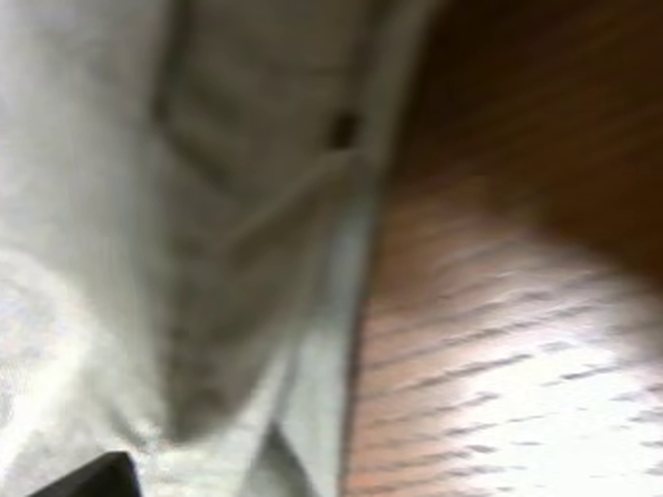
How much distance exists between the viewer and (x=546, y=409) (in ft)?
0.359

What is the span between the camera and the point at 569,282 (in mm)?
102

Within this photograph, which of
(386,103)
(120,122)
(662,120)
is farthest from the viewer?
(120,122)

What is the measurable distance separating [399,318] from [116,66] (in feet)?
0.258

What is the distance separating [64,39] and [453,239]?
3.71 inches

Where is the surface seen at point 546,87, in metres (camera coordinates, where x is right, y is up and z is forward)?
(0.034, 0.026, 0.097)

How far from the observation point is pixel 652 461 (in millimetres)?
102

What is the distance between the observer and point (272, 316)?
13.4 centimetres

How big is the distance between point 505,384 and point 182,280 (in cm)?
7.4

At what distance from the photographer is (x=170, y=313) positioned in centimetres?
14.8

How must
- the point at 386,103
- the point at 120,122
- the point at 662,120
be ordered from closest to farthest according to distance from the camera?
1. the point at 662,120
2. the point at 386,103
3. the point at 120,122

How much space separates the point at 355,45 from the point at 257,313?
5.9cm

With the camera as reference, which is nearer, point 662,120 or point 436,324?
point 662,120

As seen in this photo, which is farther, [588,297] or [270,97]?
[270,97]

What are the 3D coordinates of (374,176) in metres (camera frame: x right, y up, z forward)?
(0.008, 0.013, 0.116)

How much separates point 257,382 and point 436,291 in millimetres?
49

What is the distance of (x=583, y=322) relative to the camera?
0.337 feet

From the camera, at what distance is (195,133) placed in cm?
13.3

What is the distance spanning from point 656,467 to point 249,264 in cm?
8.8

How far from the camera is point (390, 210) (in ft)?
0.380

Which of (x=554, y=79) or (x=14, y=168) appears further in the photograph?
(x=14, y=168)

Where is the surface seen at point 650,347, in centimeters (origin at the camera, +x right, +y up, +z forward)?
(5.4, -1.7, 9.8)

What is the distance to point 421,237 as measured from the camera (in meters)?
0.114
